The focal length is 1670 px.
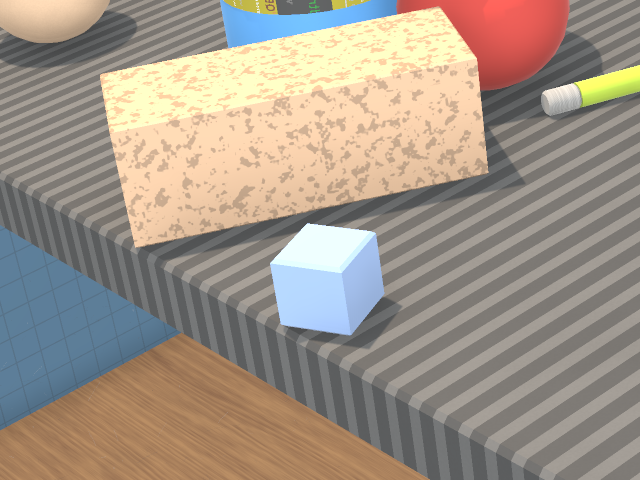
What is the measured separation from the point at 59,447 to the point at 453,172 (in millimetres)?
1169

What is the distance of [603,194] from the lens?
60.0cm

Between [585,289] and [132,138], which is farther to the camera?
[132,138]

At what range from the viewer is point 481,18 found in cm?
64.9

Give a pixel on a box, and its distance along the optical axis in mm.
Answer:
(294, 125), 601 mm

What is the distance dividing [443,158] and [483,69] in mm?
60

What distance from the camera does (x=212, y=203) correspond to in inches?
24.00

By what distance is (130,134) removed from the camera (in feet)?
1.940

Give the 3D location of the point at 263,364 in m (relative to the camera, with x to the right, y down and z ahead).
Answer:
(-0.019, 0.043, 0.571)

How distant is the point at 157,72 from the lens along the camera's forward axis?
63.0 cm

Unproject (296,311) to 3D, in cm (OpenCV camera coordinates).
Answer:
(-0.8, 2.3, 54.5)

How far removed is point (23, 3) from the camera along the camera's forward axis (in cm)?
76.7

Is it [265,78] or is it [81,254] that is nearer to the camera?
[265,78]

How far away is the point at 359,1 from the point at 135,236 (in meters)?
0.148

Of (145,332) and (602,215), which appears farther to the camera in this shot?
(145,332)

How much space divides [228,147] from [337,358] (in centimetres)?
10.6

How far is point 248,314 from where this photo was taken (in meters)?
0.565

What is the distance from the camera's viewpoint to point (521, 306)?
542 mm
